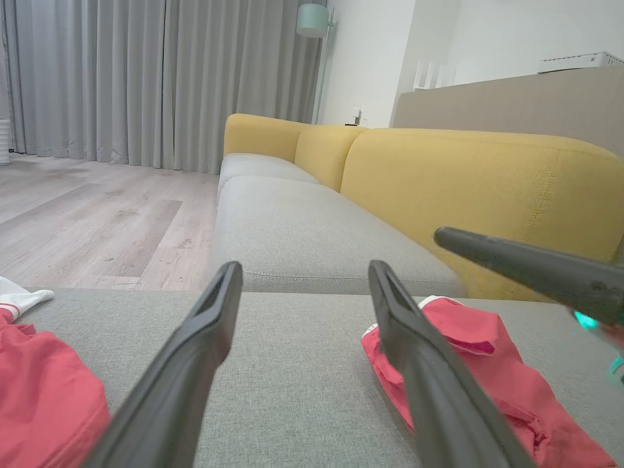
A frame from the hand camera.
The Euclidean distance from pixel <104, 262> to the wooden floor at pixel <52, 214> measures 72 centimetres.
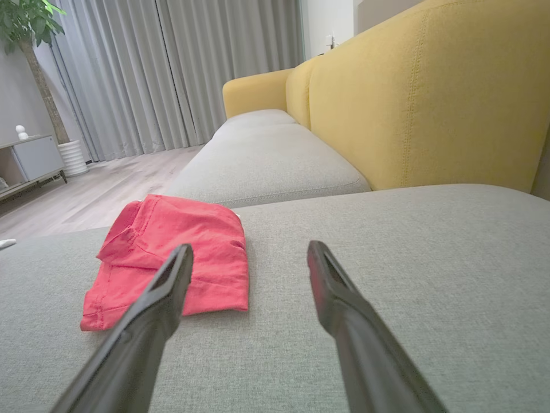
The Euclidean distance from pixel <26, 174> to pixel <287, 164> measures 266 centimetres.
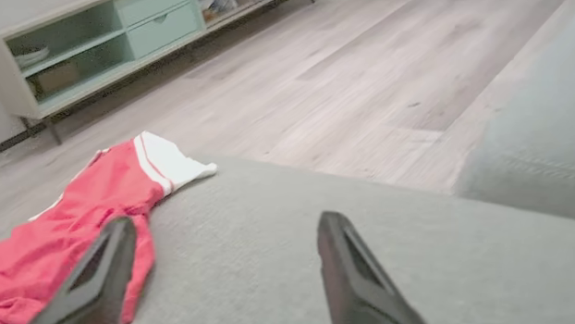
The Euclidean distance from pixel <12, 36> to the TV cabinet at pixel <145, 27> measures 62 centimetres.
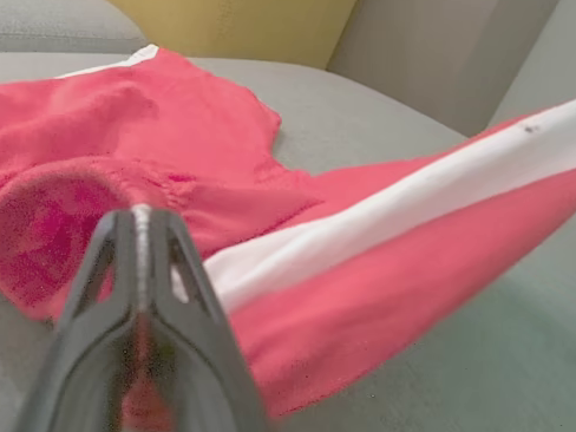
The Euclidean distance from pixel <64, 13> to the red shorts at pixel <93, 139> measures 45 centimetres.
